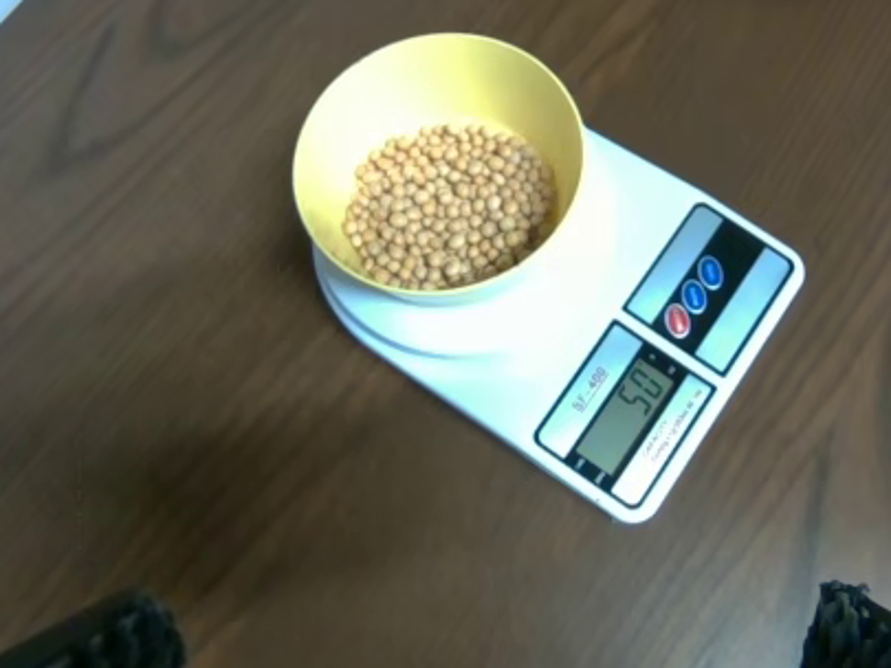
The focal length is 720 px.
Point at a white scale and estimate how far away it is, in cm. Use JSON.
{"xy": [590, 361], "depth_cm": 31.9}
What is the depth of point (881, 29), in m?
0.38
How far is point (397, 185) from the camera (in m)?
0.32
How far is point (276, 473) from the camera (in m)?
0.34
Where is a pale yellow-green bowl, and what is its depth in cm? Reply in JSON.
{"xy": [449, 78], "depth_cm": 31.6}
